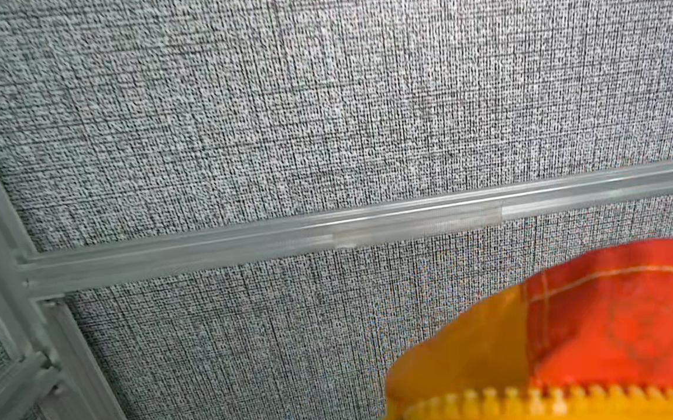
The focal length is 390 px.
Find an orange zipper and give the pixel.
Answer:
[610,402]

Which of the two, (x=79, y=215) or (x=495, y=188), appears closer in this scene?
(x=495, y=188)

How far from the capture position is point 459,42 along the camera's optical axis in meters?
0.387

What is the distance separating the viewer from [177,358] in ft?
1.814

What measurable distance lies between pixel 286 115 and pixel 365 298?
9.26 inches

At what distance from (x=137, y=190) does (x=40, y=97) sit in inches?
4.15

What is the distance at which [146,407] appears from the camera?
58.3 centimetres

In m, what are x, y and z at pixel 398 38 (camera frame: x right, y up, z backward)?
(0.065, 0.161, -0.390)

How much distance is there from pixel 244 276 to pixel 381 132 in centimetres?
23.2

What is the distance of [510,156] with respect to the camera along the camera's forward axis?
431mm

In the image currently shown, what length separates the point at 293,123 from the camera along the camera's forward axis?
1.414ft

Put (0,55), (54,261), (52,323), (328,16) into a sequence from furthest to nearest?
(52,323) → (54,261) → (0,55) → (328,16)

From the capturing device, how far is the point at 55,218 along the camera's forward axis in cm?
48.3

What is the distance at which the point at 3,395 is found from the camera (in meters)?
0.452

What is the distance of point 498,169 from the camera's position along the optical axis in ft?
1.439

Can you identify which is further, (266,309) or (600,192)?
(266,309)

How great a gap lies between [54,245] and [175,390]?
21.8 cm

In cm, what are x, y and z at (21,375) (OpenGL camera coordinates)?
(-30.1, -15.4, -47.2)
